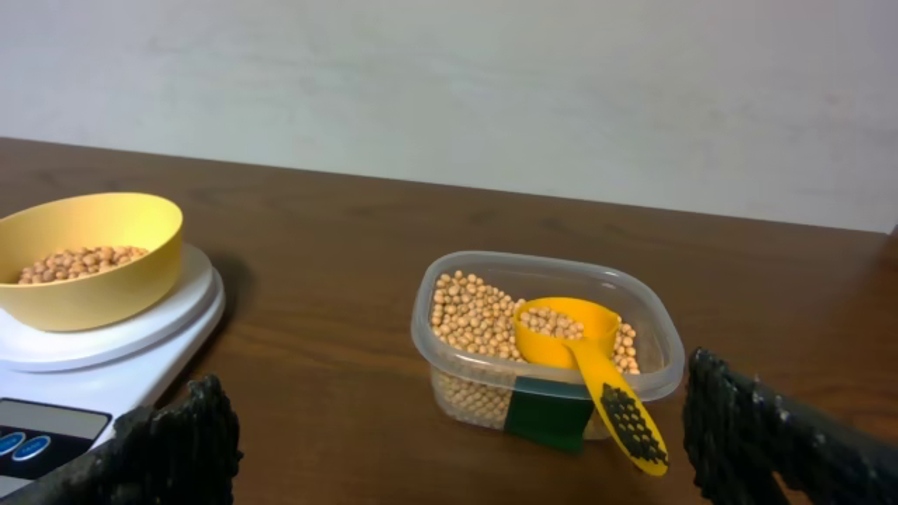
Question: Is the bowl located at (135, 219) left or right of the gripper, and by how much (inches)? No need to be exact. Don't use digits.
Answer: Nine inches to the left.

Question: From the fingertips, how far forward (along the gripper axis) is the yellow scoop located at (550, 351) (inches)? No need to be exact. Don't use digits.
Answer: Six inches.

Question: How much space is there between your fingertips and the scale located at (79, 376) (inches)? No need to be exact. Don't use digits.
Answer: Eleven inches.

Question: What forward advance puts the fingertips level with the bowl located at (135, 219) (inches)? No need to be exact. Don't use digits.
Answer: Ten inches.

